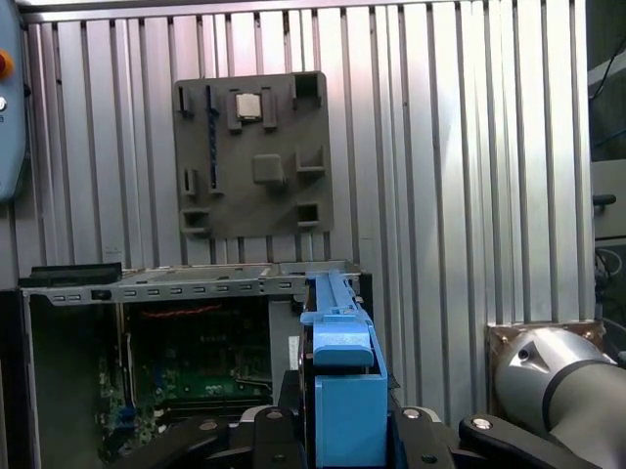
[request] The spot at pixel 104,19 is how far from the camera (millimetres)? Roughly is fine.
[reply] 532 mm
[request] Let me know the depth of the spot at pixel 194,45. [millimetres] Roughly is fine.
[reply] 534 mm
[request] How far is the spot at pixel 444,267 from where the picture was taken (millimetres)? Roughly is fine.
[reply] 547 mm
